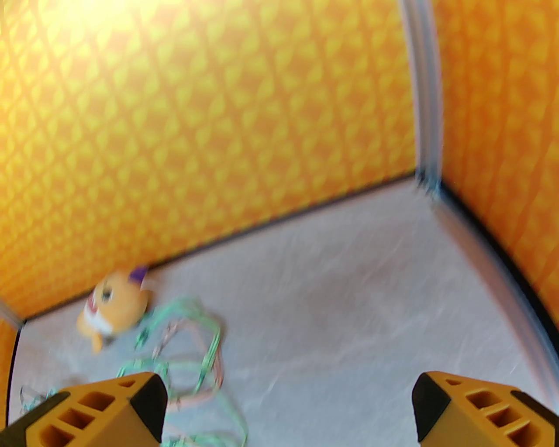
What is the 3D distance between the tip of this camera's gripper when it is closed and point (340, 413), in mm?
248

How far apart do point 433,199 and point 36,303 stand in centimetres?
98.3

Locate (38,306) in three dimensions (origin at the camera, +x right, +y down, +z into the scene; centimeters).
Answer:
(-68.4, 19.0, 58.0)

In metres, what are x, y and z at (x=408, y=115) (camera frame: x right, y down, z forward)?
(0.224, -0.216, 0.442)

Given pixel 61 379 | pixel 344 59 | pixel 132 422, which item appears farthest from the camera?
pixel 61 379

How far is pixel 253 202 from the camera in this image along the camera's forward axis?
0.514 m

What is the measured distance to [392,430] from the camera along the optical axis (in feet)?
0.807

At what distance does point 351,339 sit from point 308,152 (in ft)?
0.976

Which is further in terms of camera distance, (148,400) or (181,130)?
(181,130)

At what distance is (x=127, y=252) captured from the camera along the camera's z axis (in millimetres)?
531

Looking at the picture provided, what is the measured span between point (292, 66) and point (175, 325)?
42.9cm

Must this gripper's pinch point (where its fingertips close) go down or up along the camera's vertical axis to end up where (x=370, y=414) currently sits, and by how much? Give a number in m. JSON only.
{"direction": "down", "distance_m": 0.145}

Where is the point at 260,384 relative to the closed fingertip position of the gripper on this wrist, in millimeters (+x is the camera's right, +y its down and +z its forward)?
(-27, 133, 241)

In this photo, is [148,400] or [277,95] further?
[277,95]

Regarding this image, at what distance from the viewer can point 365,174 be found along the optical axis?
514 mm

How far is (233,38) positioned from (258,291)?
0.370 meters

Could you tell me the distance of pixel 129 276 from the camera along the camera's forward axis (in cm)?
42.6

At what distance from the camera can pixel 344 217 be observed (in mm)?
484

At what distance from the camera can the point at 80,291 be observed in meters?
0.575

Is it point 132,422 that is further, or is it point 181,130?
point 181,130

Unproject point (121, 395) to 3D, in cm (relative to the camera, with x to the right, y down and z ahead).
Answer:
(-4.7, 4.6, 6.7)

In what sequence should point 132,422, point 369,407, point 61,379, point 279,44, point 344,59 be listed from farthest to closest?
point 61,379 > point 344,59 > point 279,44 > point 369,407 > point 132,422

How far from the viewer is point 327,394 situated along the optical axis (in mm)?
300

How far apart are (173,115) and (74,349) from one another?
49.9 cm

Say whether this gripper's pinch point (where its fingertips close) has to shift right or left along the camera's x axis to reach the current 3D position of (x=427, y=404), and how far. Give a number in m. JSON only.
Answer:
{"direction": "right", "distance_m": 0.047}

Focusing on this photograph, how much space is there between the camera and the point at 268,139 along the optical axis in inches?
17.29

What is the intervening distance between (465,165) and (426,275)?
208 millimetres
